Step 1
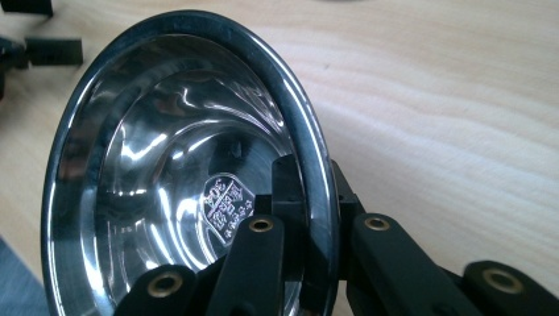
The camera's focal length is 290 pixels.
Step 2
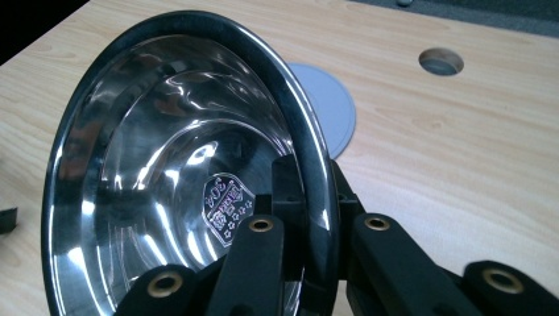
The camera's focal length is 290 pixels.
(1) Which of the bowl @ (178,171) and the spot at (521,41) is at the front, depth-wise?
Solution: bowl @ (178,171)
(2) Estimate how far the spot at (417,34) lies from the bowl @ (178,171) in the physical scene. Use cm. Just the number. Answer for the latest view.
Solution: 35.0
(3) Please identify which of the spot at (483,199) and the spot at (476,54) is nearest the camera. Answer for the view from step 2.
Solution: spot at (483,199)
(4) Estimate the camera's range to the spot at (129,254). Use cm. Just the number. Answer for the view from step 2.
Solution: 16.7
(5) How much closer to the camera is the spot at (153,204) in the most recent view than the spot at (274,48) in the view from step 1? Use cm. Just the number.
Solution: 4.4
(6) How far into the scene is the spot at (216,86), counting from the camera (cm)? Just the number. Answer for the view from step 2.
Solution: 14.3
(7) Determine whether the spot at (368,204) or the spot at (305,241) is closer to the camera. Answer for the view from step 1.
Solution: spot at (305,241)
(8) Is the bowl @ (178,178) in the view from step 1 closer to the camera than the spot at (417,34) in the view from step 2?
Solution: yes
